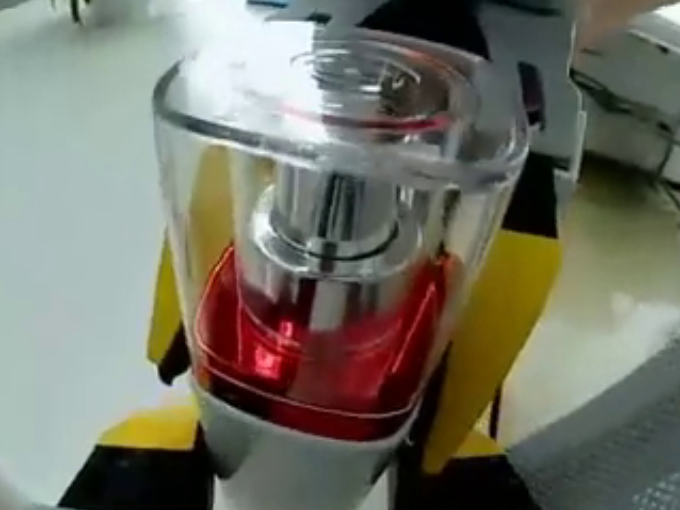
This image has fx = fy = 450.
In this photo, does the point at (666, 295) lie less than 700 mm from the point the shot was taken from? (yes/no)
No.
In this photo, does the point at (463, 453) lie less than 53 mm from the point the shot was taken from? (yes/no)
No.
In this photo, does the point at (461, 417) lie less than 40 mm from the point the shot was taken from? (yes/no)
No.
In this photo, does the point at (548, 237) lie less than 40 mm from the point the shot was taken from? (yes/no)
No.
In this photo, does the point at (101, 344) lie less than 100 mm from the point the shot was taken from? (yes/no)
No.
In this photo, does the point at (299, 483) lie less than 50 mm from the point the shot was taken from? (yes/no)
No.
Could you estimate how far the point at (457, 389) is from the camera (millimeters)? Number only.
75
